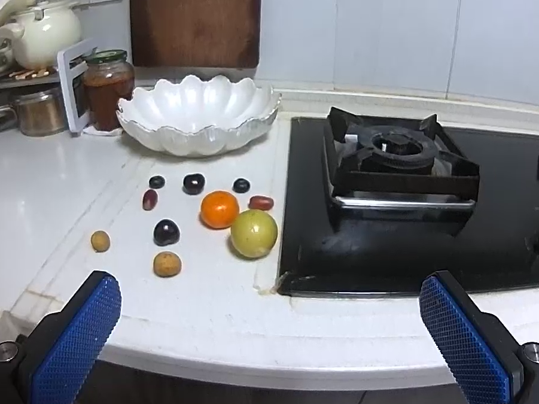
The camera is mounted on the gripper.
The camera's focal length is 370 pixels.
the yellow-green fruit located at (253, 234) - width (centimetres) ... 5
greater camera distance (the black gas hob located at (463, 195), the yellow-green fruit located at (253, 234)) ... black gas hob
